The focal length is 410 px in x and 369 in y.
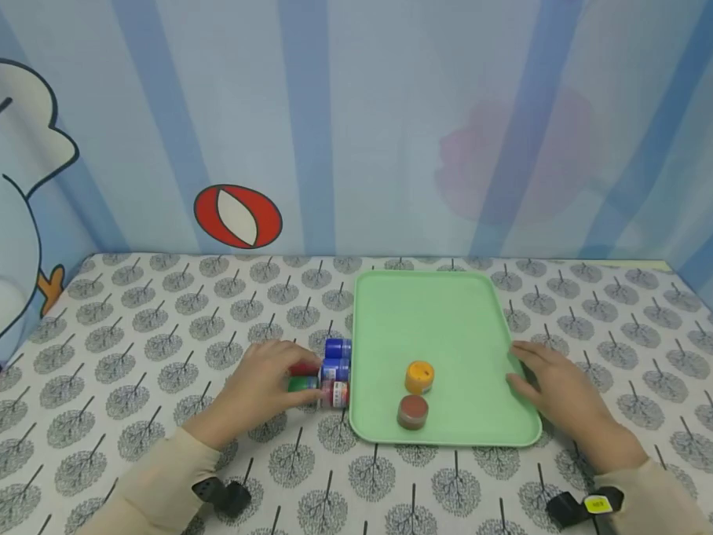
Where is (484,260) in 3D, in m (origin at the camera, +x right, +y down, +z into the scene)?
(0.222, -0.014, 0.707)

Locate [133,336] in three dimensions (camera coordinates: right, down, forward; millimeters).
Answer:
(-313, 107, 565)

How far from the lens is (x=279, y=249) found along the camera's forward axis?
69.7cm

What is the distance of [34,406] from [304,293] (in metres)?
0.368

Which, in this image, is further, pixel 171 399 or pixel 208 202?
pixel 208 202

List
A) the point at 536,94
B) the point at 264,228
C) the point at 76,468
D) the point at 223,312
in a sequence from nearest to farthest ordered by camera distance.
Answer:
the point at 76,468 → the point at 536,94 → the point at 223,312 → the point at 264,228

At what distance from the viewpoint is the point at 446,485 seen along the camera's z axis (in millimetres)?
426

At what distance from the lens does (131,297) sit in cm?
62.2

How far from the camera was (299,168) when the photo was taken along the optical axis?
0.588 metres

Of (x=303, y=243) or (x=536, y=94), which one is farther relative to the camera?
(x=303, y=243)

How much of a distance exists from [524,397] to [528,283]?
0.241 metres

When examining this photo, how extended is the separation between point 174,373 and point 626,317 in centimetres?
65.1

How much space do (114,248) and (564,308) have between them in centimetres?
75.2

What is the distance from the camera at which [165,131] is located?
554 millimetres

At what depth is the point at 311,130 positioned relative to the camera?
0.549 metres

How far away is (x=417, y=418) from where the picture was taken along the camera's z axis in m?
0.459

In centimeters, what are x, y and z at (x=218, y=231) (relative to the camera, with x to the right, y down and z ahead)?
(-22.9, -6.5, 67.1)

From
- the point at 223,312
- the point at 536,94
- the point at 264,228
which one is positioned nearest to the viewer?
the point at 536,94

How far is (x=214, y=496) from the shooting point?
14.45 inches

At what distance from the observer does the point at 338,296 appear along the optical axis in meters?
0.633

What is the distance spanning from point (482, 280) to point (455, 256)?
0.074 meters

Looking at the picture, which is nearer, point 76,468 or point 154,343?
point 76,468

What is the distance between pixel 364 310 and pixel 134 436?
0.330m
